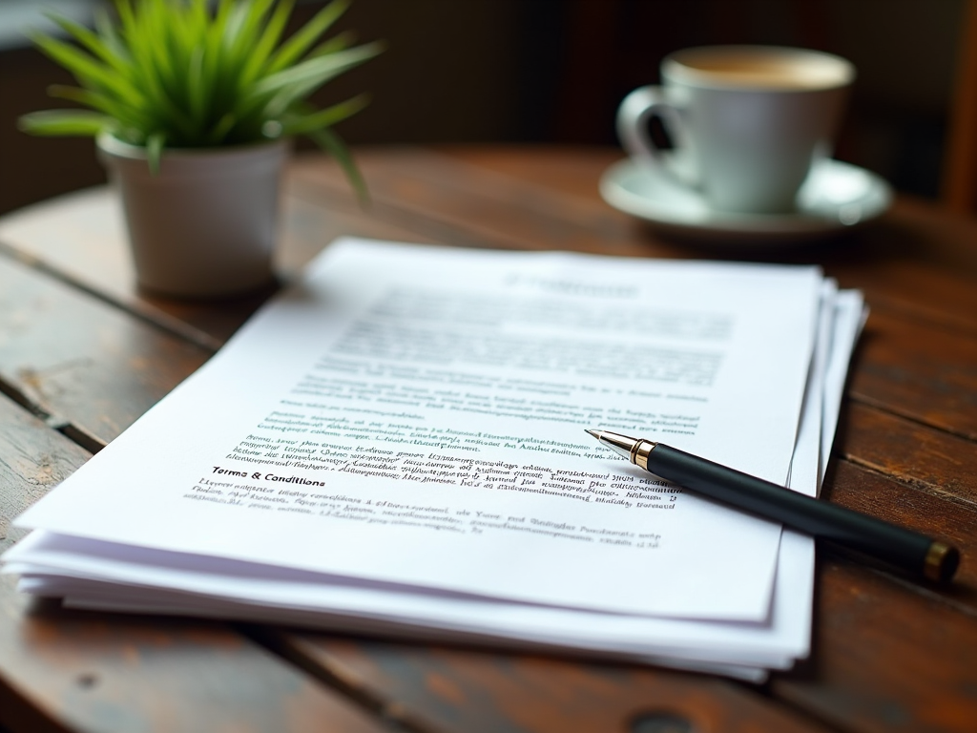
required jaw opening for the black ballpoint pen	1.1 cm
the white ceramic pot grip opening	8.6 cm
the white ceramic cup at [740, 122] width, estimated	11.0 cm
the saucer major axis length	14.4 cm
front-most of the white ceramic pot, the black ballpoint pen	The black ballpoint pen
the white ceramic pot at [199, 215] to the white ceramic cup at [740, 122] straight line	26.5 cm
